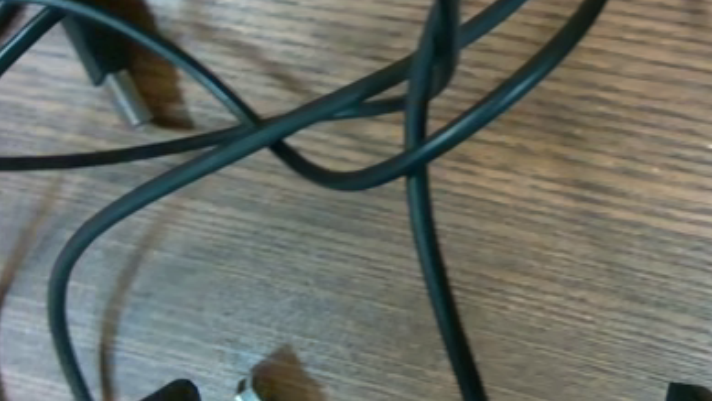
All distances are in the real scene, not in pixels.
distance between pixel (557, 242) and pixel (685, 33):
2 in.
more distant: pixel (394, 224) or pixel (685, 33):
Pixel (394, 224).
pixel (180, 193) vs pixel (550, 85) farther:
Pixel (180, 193).
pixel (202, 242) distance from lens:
6 in.
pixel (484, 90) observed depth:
5 in.
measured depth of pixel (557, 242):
5 in.
